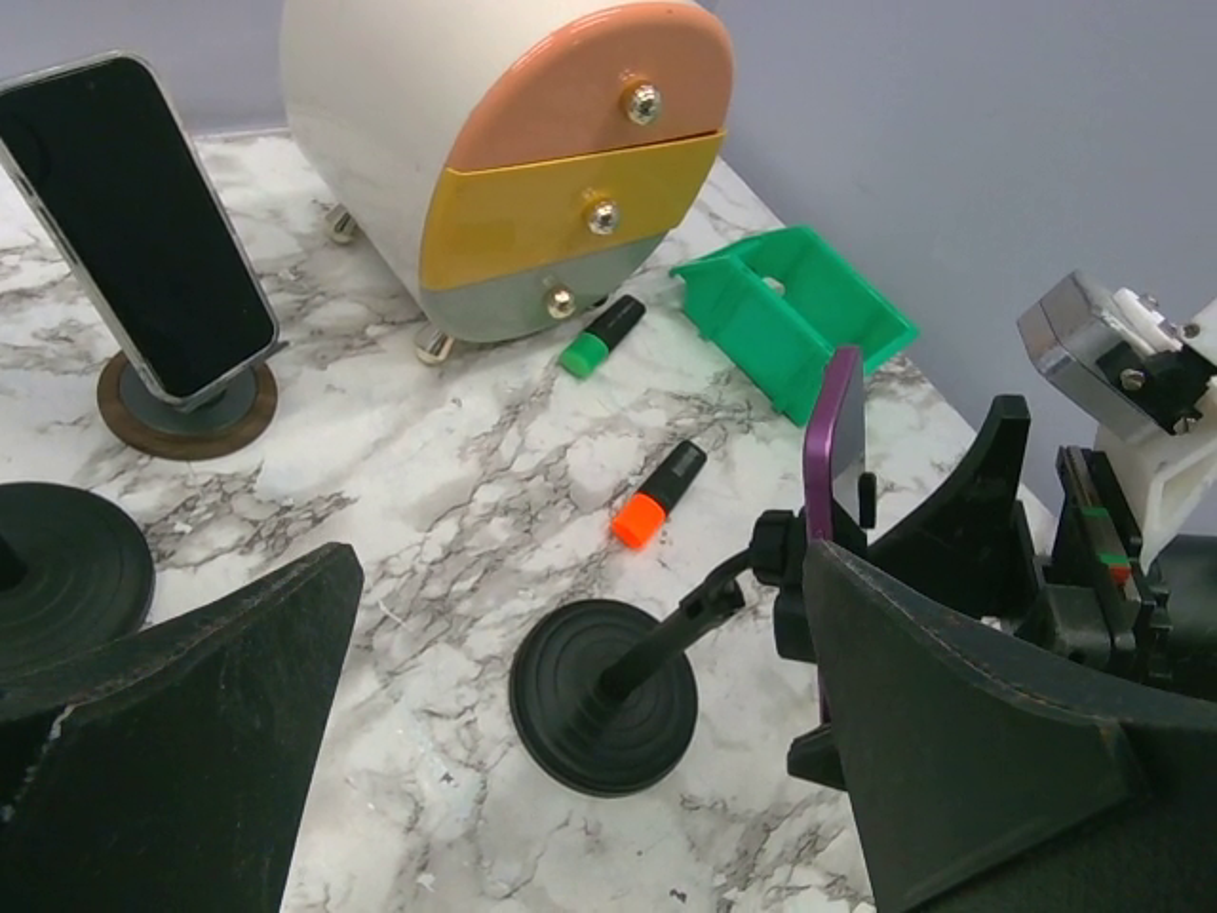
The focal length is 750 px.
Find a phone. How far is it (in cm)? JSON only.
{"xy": [96, 143], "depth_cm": 31.7}
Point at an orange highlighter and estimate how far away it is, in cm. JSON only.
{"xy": [666, 485], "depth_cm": 51.9}
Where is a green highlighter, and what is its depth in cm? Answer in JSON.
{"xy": [605, 331], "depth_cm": 58.2}
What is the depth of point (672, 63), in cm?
40.8
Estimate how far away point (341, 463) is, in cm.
45.6
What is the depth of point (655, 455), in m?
0.553
